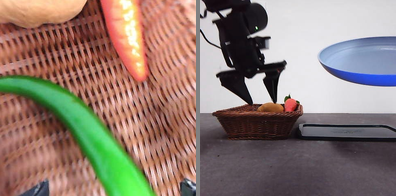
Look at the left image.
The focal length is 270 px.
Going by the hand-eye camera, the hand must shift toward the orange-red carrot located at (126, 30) up.
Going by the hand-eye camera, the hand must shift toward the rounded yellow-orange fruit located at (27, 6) up.
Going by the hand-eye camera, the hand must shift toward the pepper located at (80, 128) up.
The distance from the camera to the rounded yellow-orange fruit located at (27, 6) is 0.182 meters.
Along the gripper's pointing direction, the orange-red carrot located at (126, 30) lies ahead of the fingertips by 0.097 meters.
